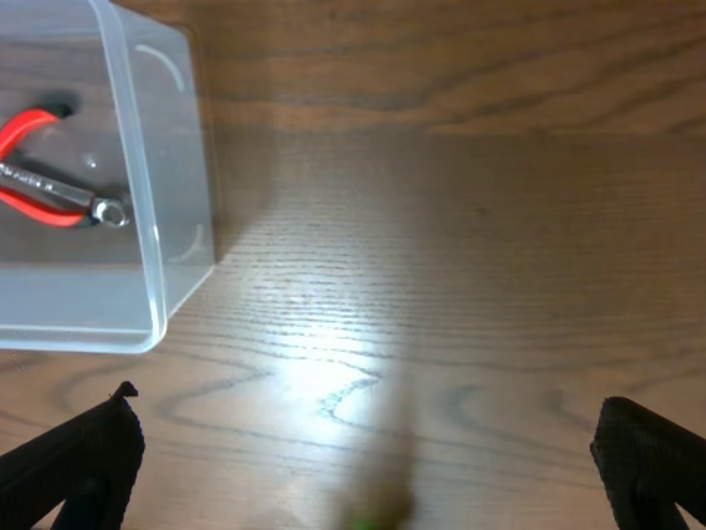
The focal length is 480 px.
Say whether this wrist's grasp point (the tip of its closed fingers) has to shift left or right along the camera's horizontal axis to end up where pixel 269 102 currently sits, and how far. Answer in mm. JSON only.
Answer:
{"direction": "left", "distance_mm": 55}

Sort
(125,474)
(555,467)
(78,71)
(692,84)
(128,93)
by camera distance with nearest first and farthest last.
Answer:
1. (125,474)
2. (128,93)
3. (692,84)
4. (78,71)
5. (555,467)

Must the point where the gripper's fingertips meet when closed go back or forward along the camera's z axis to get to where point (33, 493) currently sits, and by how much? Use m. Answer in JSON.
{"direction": "back", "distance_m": 0.026}

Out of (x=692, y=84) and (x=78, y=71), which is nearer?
(x=692, y=84)

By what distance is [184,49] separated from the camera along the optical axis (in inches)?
11.84

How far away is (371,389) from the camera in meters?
0.366

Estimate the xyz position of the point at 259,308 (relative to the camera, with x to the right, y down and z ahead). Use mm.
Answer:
(-69, 32, 357)

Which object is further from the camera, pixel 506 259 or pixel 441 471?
pixel 441 471

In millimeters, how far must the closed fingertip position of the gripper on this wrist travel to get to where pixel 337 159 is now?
239

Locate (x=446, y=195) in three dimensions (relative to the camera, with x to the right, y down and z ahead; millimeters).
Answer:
(60, -45, 307)

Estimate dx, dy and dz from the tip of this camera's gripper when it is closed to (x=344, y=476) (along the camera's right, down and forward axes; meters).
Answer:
(-0.008, 0.142, 0.304)

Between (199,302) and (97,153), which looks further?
(199,302)

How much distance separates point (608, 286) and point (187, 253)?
0.281 meters

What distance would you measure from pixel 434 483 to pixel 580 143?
0.920 feet

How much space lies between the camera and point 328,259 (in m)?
0.335

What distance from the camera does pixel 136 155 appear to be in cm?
23.3

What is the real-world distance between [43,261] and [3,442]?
203 millimetres

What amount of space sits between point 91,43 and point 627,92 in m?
0.332

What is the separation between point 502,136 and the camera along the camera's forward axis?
29.0 centimetres

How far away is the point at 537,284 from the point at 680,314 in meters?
0.095

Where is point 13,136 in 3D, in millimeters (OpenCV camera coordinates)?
(-233, -88, 329)

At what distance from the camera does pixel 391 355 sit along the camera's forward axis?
0.353 meters

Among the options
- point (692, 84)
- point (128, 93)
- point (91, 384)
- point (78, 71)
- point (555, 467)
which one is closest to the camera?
point (128, 93)

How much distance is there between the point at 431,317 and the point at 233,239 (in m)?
0.151

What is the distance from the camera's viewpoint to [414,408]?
366mm

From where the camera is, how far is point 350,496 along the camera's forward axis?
1.329 feet

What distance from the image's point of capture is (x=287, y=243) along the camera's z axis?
33.6 centimetres
